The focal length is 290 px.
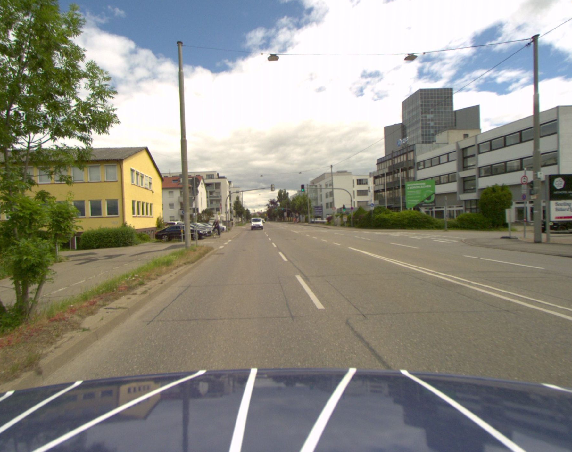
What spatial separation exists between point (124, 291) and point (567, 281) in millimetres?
10623

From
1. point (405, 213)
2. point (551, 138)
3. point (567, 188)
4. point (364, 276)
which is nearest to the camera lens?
point (364, 276)

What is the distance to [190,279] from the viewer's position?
338 inches

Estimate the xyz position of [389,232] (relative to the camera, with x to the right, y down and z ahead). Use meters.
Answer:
(9.82, 0.61, 29.81)

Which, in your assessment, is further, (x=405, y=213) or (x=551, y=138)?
(x=551, y=138)

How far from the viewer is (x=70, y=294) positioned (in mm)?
8289

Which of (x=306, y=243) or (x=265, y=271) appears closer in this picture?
(x=265, y=271)

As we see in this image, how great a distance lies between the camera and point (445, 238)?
21.8 m

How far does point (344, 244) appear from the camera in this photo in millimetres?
17713

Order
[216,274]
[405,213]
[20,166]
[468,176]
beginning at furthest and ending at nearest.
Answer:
[468,176] > [405,213] > [216,274] > [20,166]

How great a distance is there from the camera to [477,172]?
4746 centimetres

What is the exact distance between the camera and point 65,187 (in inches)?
182

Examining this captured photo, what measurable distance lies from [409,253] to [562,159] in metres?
35.2

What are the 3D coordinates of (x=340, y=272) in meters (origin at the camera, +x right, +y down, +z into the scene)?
(1.55, 1.39, 9.03)

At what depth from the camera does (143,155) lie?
3195 centimetres

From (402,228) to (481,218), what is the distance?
7.20m

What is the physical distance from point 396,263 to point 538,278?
348 centimetres

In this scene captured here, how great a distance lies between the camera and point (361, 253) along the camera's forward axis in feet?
43.3

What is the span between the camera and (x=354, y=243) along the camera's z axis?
60.8 ft

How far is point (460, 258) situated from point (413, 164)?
54952 mm

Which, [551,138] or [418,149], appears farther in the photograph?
[418,149]

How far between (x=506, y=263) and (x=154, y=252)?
1748 centimetres

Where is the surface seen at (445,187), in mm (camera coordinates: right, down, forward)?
(27309, -6806, 54489)
